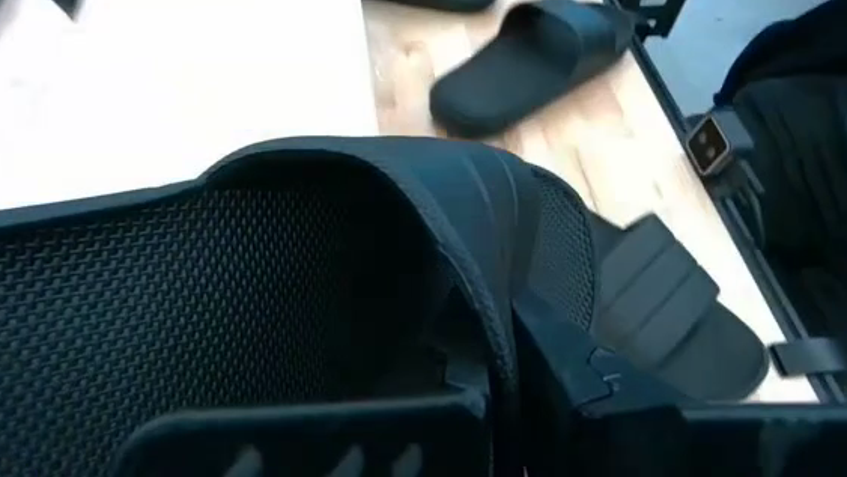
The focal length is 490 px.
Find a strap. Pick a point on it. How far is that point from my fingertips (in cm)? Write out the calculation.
Where the fingertips would meet: at (495, 297), depth ≈ 11.0 cm
Strap: at (659, 291), depth ≈ 35.5 cm
Ahead = object depth − fingertip depth = 35.5 − 11.0 = 24.5 cm
Right of the fingertips ≈ 14.3 cm
Down from the fingertips ≈ 3.8 cm
Straight-line distance = √(ahead² + right² + down²) = √(24.5² + 14.3² + 3.8²) = 28.6 cm
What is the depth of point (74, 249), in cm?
9.8
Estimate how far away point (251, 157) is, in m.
0.108
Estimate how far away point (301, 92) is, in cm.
31.2
